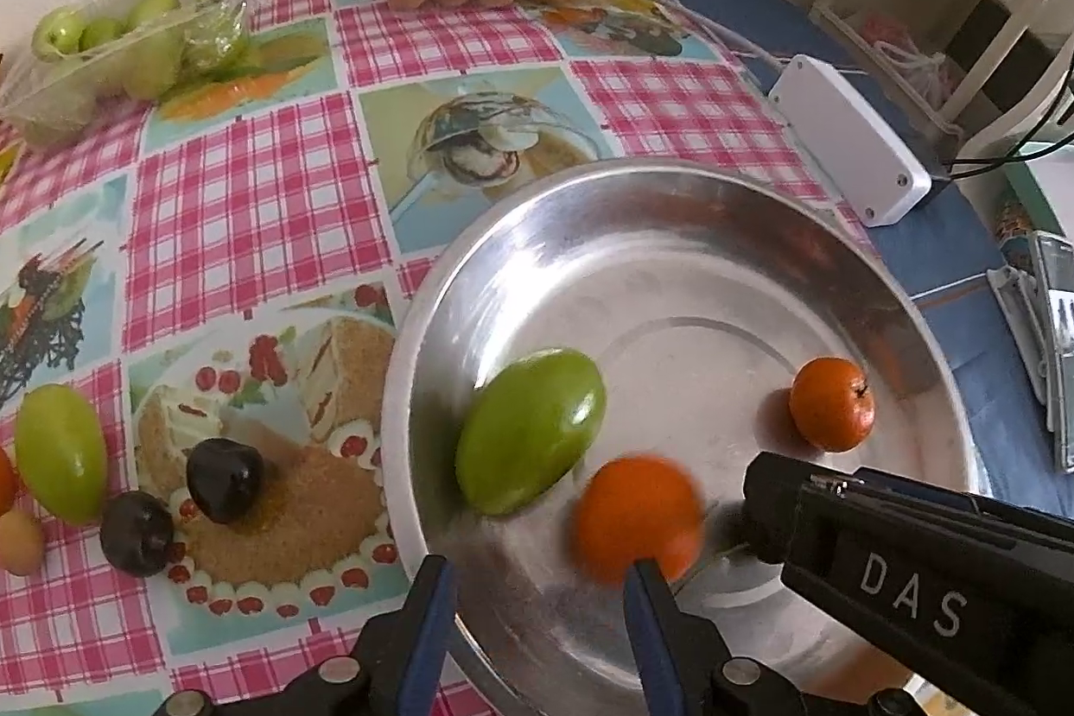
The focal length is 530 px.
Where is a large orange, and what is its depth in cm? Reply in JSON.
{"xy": [638, 510], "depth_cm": 14.6}
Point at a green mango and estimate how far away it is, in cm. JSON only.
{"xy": [527, 427], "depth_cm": 15.2}
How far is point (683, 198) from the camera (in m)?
0.200
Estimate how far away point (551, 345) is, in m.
0.192
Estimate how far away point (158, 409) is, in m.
0.165
